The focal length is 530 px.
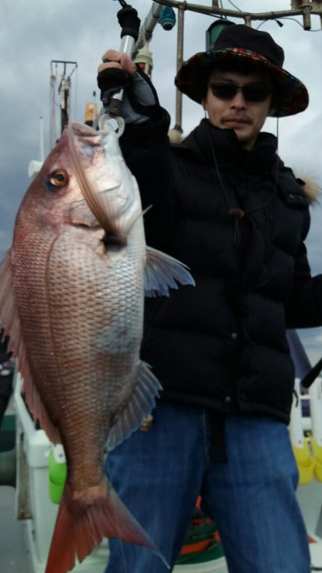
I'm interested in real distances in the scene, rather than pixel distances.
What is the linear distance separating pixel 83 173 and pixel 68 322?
1.31ft

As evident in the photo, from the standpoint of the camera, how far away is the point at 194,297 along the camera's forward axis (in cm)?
191

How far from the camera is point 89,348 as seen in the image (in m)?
1.40

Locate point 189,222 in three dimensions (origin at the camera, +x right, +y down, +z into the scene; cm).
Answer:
(10, -24, 195)

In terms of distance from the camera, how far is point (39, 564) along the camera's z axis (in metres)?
3.15

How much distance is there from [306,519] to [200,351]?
2.78 metres

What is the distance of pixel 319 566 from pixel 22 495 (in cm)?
216

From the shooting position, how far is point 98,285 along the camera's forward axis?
55.2 inches

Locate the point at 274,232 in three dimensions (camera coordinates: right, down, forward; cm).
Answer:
(46, -22, 213)

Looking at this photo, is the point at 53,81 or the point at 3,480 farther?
the point at 53,81

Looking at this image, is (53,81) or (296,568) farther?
(53,81)

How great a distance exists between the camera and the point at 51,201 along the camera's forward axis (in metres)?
1.45

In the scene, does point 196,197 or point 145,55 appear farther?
point 145,55

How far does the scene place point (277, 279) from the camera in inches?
81.5

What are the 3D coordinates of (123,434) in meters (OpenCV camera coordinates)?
(-0.11, 0.42, 1.49)

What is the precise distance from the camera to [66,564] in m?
1.37

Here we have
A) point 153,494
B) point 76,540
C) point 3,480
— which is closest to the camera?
point 76,540

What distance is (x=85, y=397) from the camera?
1.42 meters

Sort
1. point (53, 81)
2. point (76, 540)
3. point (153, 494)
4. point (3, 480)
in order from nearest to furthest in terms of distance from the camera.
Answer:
point (76, 540) → point (153, 494) → point (3, 480) → point (53, 81)

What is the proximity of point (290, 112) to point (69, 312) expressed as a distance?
66.6 inches

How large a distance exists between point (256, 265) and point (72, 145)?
2.90 ft

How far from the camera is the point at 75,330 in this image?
4.58ft

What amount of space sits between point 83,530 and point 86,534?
0.01m
